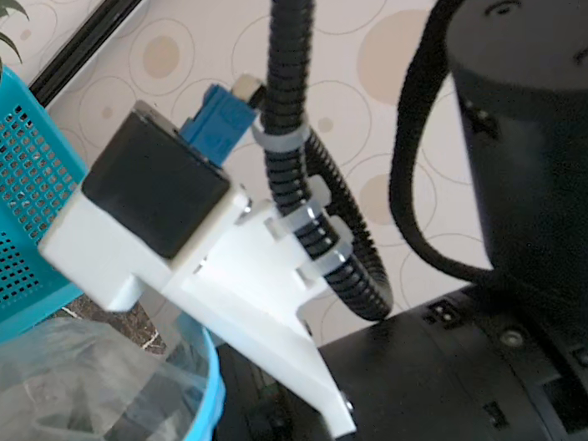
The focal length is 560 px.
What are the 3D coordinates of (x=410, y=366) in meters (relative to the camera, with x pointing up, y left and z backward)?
(-0.036, -0.027, -0.169)

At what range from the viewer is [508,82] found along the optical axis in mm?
123

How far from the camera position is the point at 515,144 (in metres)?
0.130

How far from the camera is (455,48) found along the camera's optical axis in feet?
0.446

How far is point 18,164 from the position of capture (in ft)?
1.881

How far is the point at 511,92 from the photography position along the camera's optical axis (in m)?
0.124

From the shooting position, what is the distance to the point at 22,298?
512mm

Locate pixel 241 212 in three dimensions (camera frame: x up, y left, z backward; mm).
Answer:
(2, 13, -136)

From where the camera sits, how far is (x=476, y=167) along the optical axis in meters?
0.150

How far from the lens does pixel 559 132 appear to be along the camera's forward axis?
12.1 cm

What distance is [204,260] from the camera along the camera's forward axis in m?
0.132

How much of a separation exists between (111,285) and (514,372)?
0.329ft

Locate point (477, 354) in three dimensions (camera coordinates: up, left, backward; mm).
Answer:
(-32, -42, -168)
